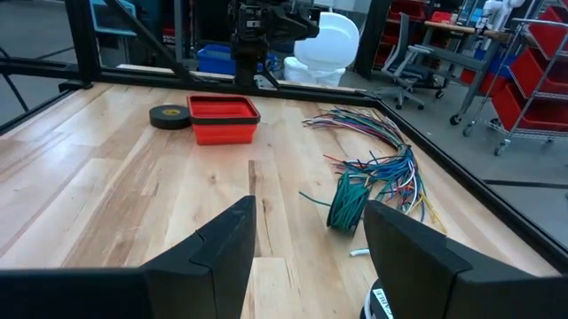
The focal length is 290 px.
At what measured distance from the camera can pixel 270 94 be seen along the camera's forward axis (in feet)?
2.460

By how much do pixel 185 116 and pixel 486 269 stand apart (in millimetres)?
527

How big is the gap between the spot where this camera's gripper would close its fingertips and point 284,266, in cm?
20.0

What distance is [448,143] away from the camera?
108.27 inches

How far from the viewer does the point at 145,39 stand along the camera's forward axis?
641mm

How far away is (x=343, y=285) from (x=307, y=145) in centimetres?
29.6

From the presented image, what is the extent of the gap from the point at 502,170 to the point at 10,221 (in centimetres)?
298.2

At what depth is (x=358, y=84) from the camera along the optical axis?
415.2 centimetres

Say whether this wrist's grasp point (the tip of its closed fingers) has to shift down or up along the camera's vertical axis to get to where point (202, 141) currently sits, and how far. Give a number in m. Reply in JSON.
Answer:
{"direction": "up", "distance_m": 0.051}

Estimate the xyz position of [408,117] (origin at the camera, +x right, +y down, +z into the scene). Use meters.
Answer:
(1.413, -0.499, 3.284)

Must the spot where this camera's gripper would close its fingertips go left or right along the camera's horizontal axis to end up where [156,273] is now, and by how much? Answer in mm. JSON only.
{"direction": "left", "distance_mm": 27}

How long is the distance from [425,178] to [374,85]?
13.175ft

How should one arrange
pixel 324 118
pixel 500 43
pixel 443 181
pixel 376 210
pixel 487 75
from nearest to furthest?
1. pixel 376 210
2. pixel 443 181
3. pixel 324 118
4. pixel 500 43
5. pixel 487 75

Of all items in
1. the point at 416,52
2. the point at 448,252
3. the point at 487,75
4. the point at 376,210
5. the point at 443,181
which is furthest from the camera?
the point at 416,52

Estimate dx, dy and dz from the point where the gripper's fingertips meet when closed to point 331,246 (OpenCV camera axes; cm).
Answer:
(4.1, 7.8, 21.2)

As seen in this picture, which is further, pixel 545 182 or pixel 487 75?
pixel 487 75

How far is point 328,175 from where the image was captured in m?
0.455

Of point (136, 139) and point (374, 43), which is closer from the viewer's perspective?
point (136, 139)

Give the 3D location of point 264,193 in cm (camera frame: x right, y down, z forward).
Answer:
(-2.9, 4.4, 39.1)

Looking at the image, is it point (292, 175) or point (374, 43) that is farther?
point (374, 43)

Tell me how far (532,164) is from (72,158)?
11.043 feet

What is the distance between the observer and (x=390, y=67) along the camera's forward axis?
12.016 feet

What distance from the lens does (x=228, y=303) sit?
0.071m

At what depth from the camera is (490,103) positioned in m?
3.227

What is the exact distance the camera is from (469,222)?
1.300ft

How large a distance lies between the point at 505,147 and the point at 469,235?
10.006 feet

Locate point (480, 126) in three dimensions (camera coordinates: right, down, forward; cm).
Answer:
(227.5, -40.5, 332.4)
